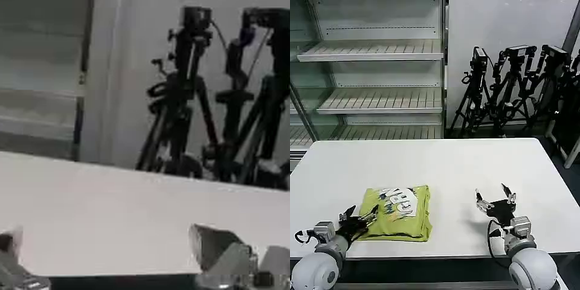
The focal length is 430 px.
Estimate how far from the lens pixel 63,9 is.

around 1.36 meters

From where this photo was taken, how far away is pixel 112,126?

around 1.58 meters

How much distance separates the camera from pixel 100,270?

around 0.37 meters

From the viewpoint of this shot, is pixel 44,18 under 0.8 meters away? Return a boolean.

false

